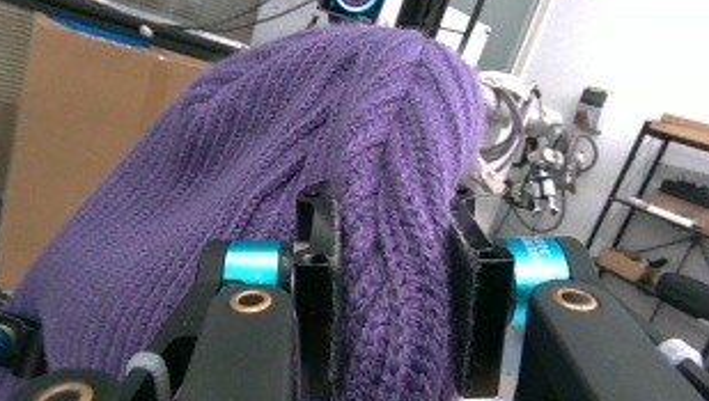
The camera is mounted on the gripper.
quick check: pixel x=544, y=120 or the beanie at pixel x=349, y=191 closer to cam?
beanie at pixel x=349, y=191
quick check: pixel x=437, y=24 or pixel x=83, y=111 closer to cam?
pixel x=437, y=24
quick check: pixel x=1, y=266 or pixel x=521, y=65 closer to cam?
pixel x=1, y=266
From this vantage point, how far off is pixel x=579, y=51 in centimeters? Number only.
331
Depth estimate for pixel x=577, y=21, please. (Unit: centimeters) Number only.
336
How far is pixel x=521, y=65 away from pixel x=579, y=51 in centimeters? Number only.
40
